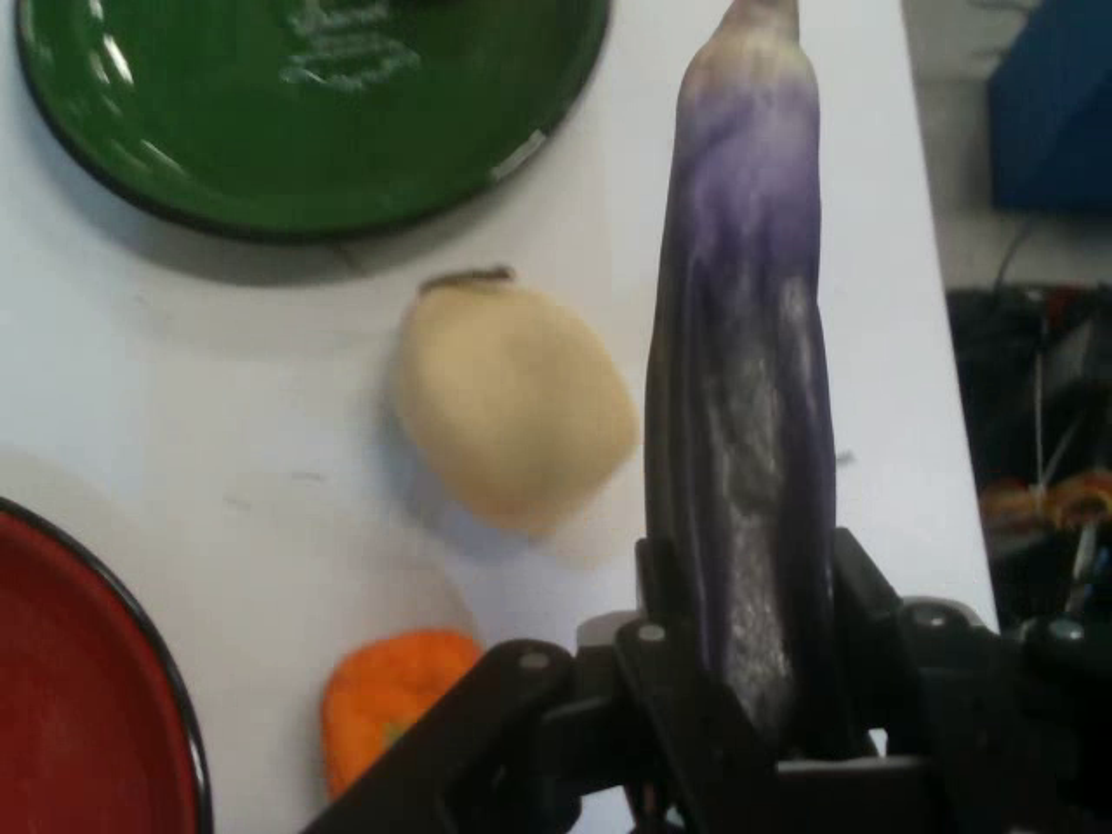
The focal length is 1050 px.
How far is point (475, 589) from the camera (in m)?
0.359
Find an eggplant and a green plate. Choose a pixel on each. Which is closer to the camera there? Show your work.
Eggplant: pixel (739, 435), depth ≈ 17.1 cm
Green plate: pixel (237, 117), depth ≈ 40.7 cm
Compare the depths: 17.1 < 40.7
Closer to the camera: eggplant
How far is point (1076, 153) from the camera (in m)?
1.015
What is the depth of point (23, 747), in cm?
33.4
